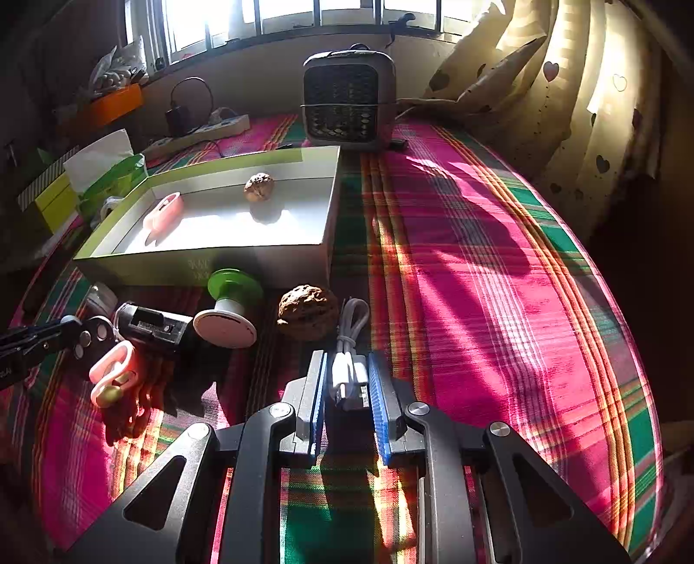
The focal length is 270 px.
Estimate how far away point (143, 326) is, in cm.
12.2
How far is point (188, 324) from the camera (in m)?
0.125
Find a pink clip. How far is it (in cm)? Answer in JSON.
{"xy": [124, 376], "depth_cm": 10.7}
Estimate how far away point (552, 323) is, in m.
0.135
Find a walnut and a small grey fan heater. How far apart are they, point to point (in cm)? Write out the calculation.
Walnut: pixel (309, 310), depth ~ 12.2 cm
Small grey fan heater: pixel (348, 108), depth ~ 25.3 cm
Difference across the image ~ 21.7 cm
Depth difference = 25.3 - 12.2 = 13.1 cm
Total distance = sqrt(difference across the image**2 + depth difference**2) = sqrt(21.7**2 + 13.1**2) = 25.3 cm
